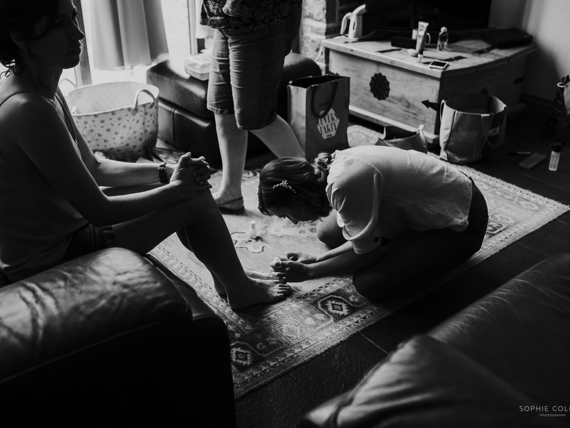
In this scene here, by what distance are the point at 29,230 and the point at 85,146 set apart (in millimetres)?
351

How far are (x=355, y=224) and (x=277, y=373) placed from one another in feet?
1.56

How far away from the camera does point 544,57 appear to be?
3.23 metres

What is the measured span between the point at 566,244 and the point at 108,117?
2.02 m

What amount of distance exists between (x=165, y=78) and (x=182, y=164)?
60.1 inches

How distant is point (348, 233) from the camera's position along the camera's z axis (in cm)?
162

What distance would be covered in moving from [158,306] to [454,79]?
232 cm

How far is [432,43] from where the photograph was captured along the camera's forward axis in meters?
3.16

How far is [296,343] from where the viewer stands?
1.61 metres

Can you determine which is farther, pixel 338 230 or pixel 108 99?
pixel 108 99

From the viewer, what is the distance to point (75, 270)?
103 cm

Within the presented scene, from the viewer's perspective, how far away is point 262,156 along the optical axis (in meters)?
2.86

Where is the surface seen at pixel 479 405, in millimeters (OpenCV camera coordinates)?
(261, 257, 731)

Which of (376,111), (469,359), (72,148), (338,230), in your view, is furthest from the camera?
(376,111)

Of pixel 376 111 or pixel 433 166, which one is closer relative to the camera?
pixel 433 166

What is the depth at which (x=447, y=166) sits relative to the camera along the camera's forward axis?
5.83ft

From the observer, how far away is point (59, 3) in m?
1.16

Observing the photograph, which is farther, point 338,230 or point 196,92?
point 196,92

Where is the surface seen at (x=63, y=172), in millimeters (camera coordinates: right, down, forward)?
(-488, -92, 1192)

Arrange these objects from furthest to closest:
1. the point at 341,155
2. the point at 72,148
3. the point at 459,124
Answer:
the point at 459,124 → the point at 341,155 → the point at 72,148

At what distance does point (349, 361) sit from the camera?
1.54 meters

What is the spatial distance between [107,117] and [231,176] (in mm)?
706

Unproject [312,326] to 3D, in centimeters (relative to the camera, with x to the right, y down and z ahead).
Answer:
(9, 35, 168)
